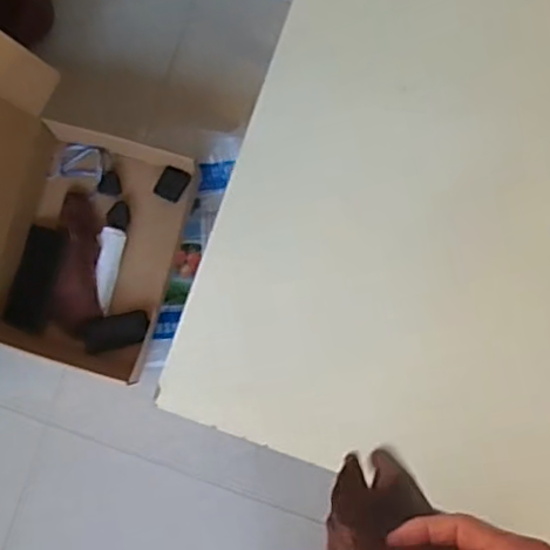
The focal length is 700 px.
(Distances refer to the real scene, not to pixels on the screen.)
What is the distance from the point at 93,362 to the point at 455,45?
663 millimetres

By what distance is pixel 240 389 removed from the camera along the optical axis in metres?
0.787

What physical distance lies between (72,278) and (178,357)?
1.242 feet

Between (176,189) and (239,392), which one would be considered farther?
(176,189)

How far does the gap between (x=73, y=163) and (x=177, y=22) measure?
30.3 centimetres

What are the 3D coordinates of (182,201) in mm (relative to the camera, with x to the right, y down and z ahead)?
(-150, -115, 1104)

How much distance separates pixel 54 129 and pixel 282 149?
1.483 ft

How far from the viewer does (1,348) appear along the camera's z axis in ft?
3.415

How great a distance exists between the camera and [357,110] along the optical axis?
82.4 cm

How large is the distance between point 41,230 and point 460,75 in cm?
66.1

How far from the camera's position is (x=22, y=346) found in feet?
3.463

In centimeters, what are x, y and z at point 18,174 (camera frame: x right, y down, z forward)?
(-40.1, -15.7, 105.6)

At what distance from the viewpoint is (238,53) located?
1.202 metres

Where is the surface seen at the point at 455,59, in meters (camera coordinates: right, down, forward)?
(0.191, -0.233, 0.812)

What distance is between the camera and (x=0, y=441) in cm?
108.3

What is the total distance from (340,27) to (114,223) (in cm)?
47.8

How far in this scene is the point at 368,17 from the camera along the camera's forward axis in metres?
0.805

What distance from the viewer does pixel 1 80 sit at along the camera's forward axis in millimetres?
959

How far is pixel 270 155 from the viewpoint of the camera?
82.0cm
